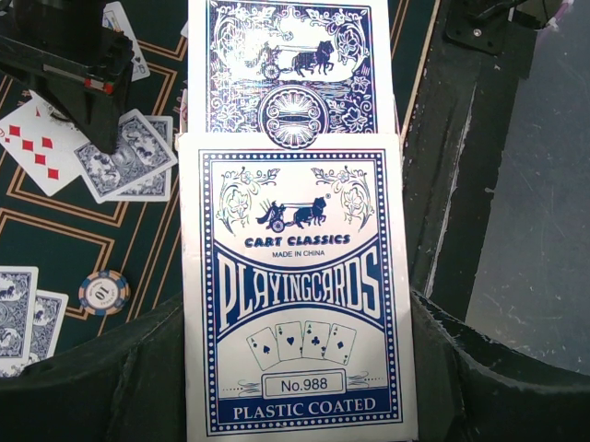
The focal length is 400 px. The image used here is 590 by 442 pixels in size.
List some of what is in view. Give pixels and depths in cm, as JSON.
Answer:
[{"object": "blue-and-white playing card box", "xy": [298, 277], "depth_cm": 11.0}]

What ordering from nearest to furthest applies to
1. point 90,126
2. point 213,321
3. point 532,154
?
1. point 213,321
2. point 90,126
3. point 532,154

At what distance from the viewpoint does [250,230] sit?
112 millimetres

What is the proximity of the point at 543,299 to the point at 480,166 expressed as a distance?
0.163 meters

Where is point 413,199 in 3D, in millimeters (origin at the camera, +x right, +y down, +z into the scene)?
(129, -23, 421)

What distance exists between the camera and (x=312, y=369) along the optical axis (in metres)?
0.072

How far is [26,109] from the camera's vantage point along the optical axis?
0.405 metres

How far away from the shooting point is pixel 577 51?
456 mm

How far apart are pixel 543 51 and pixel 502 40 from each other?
57mm

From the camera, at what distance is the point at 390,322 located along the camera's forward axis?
0.109 m

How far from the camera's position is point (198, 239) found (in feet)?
0.363

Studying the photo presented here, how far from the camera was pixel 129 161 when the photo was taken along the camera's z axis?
406 mm

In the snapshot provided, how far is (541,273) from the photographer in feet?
1.367

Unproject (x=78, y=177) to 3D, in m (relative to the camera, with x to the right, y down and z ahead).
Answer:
(-0.209, -0.042, 0.401)

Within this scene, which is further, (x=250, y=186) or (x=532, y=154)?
(x=532, y=154)

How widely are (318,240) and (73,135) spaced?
0.379 m

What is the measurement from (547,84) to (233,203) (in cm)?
48.7

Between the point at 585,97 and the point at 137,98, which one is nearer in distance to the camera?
the point at 137,98
